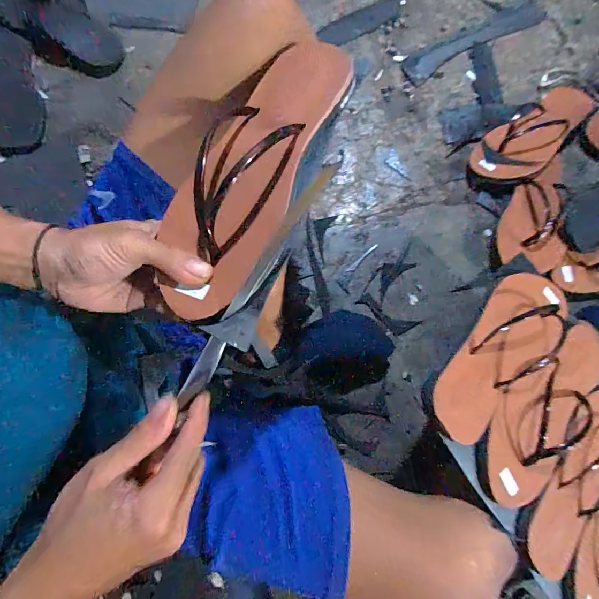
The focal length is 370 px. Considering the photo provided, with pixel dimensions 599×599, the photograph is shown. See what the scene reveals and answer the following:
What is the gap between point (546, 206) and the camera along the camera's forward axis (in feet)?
1.837

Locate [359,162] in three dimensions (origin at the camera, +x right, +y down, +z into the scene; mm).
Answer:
(100, -225, 610)

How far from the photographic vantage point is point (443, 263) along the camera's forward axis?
0.571 metres

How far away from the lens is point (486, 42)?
0.668 m

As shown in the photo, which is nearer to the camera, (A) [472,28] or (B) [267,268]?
(B) [267,268]

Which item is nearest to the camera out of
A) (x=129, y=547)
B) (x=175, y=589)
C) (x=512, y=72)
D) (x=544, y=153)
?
(x=129, y=547)

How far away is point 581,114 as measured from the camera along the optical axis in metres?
0.614

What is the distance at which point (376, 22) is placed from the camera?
0.671 meters

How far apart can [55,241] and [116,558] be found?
0.210 meters

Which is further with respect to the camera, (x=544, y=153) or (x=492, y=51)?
(x=492, y=51)

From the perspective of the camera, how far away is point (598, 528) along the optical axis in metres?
0.417

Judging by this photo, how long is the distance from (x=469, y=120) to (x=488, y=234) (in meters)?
0.203

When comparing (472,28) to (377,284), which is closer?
(377,284)

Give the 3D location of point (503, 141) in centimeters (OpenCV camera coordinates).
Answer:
(31.9, -24.7, 57.8)

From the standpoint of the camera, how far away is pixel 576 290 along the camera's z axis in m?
0.549

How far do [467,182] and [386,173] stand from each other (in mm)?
127

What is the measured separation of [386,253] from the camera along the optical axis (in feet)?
1.888

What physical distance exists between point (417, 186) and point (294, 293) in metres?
0.265

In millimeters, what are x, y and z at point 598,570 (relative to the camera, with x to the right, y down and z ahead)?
(325, 294, 408)

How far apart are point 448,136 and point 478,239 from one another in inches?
7.32

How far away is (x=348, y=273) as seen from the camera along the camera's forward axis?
57.0 centimetres

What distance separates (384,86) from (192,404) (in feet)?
2.056

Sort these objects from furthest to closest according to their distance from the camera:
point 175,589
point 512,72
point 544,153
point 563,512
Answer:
1. point 512,72
2. point 544,153
3. point 175,589
4. point 563,512
